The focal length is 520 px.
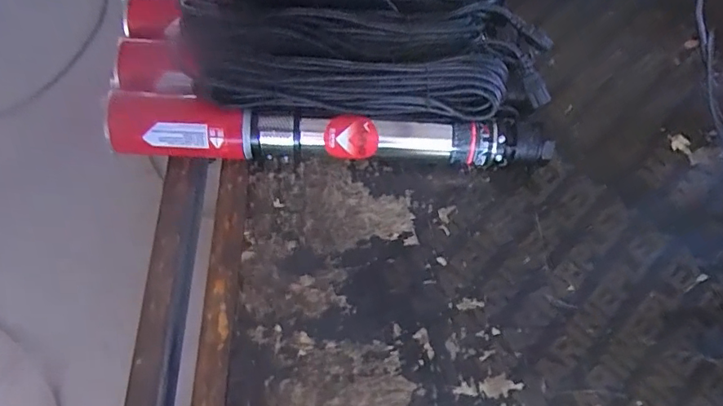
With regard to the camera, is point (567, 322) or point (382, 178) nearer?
point (567, 322)

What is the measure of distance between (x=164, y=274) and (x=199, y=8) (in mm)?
314

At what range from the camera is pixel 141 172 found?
4.972ft

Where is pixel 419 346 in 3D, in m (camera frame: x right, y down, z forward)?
(0.063, 0.155, 0.565)

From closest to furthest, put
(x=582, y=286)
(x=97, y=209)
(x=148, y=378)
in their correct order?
(x=148, y=378) < (x=582, y=286) < (x=97, y=209)

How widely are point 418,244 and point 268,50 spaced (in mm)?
280

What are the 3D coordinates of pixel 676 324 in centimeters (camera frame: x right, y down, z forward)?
(35.3, 13.6, 58.6)

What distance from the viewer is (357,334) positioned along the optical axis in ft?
1.859

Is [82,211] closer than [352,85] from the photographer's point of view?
No

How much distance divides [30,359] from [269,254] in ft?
3.701

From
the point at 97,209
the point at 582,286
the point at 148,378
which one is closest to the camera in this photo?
the point at 148,378

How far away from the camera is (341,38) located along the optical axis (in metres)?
0.615

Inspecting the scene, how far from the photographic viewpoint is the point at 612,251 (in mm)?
627

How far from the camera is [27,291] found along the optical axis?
1754 millimetres

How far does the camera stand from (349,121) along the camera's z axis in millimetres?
602

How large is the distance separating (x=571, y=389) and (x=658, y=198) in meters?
0.278

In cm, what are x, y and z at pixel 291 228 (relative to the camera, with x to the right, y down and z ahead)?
(-8.3, 3.0, 62.0)

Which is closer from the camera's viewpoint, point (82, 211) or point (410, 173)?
point (410, 173)

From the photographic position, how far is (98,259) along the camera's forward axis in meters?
1.695

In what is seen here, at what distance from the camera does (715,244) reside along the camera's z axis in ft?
2.085

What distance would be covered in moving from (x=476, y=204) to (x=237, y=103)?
310 mm

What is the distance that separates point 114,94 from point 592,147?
23.76 inches

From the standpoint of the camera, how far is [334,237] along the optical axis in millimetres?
620
